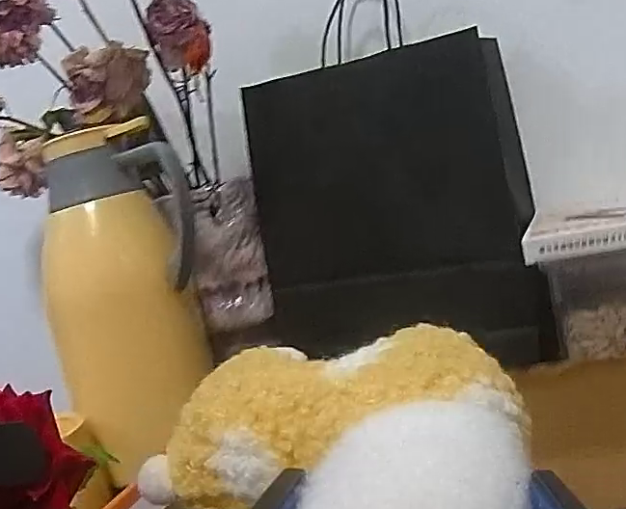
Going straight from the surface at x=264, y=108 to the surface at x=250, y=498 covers 56 centimeters.
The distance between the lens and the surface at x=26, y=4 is 62 centimeters.
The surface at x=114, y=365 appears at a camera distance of 59 centimeters.
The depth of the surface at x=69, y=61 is 65 centimeters.
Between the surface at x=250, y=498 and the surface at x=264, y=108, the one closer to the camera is the surface at x=250, y=498.
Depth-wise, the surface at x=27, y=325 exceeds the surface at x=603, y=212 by 45 centimeters.
